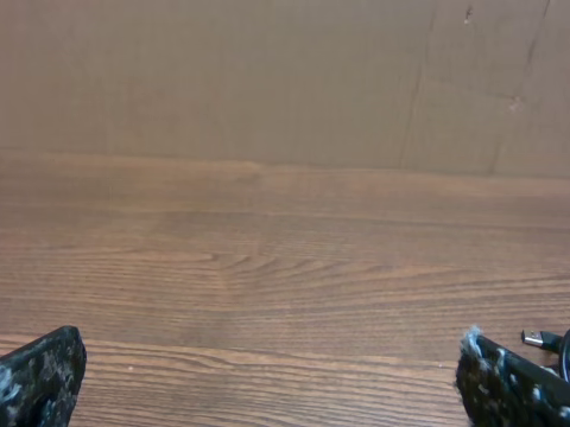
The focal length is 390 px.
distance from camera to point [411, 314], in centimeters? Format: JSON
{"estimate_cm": 34.1}
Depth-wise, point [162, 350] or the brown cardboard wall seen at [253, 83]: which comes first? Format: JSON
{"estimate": "point [162, 350]"}
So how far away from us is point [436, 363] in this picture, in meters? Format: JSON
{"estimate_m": 0.296}
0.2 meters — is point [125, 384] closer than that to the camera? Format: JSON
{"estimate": false}
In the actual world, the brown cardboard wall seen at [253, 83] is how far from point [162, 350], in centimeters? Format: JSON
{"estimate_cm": 40.3}
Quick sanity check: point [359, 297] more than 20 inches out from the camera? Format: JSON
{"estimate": false}
